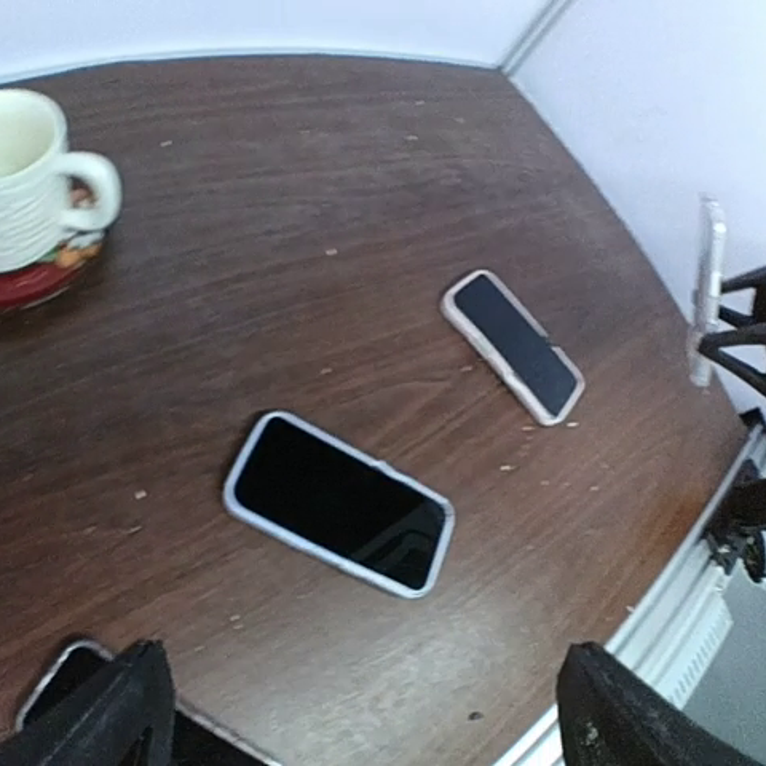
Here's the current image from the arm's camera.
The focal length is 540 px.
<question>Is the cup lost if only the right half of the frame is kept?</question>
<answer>yes</answer>
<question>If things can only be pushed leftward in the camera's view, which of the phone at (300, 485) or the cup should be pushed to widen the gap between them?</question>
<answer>the cup</answer>
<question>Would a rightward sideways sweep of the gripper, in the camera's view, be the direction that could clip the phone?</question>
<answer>no</answer>
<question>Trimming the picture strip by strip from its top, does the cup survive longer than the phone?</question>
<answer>no</answer>
